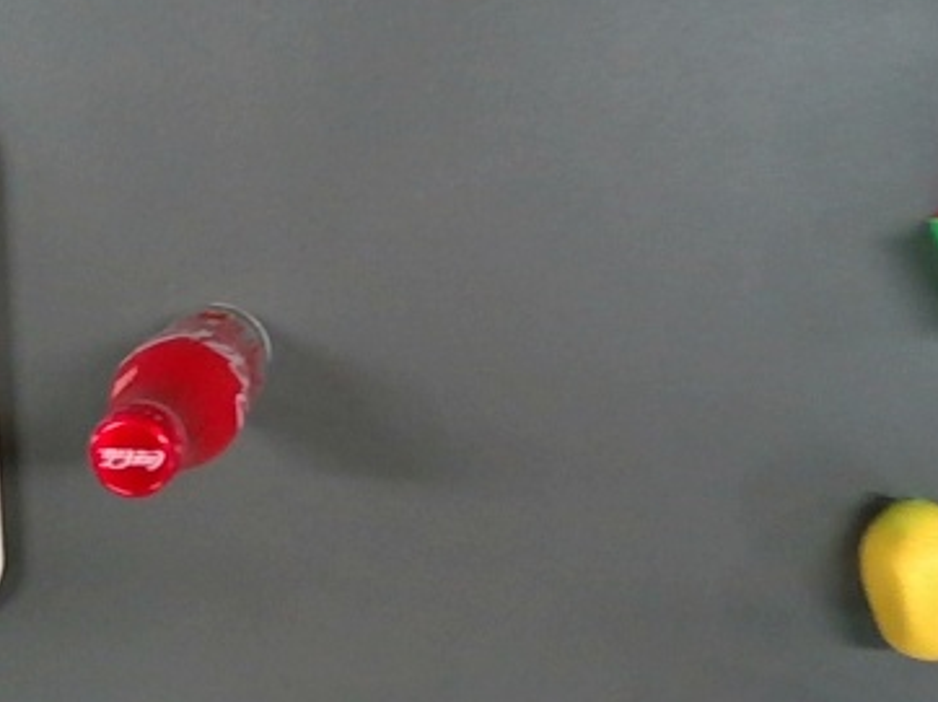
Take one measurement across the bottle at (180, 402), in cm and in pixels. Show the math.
Physical size ≈ 5.1 cm
Edge pixels: (141, 347), (216, 453)
Size in the image = sqrt((216 - 141)^2 + (453 - 347)^2) = 130 px
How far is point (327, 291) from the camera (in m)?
0.485
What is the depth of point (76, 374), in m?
0.493
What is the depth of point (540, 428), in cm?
50.0
